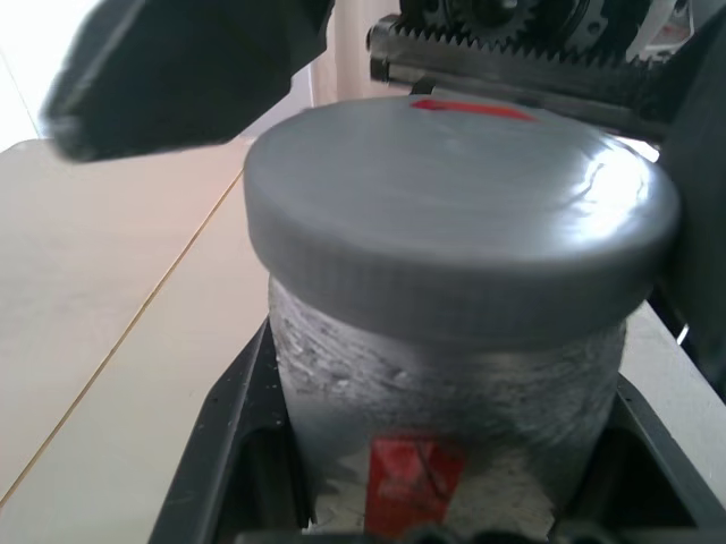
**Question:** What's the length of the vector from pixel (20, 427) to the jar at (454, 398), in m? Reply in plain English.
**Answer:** Straight-line distance, pixel (20, 427) to the jar at (454, 398): 0.320 m.

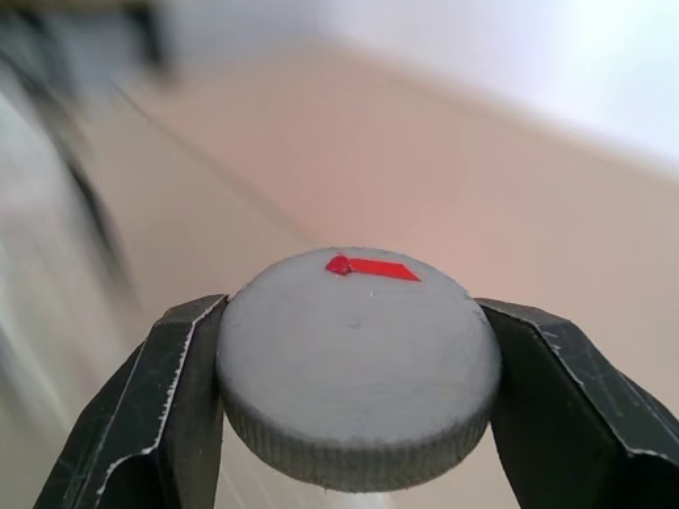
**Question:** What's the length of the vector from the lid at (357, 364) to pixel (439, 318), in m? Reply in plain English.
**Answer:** Straight-line distance, the lid at (357, 364) to pixel (439, 318): 0.019 m.

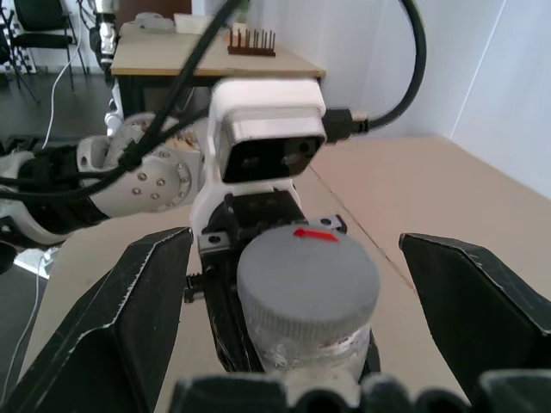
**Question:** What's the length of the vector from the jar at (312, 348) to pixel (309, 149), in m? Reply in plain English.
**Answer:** Straight-line distance, the jar at (312, 348) to pixel (309, 149): 0.078 m.

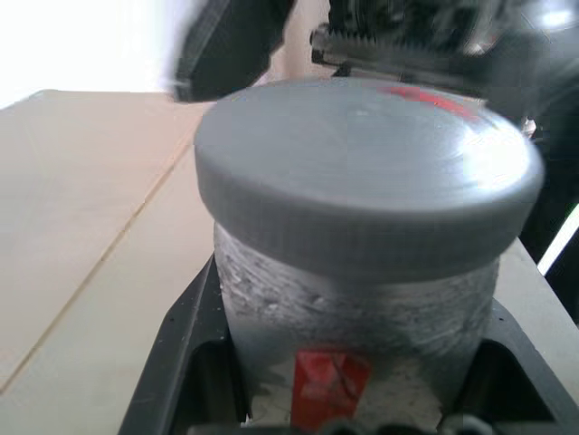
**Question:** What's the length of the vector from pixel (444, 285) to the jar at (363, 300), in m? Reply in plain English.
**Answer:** Straight-line distance, pixel (444, 285) to the jar at (363, 300): 0.013 m.

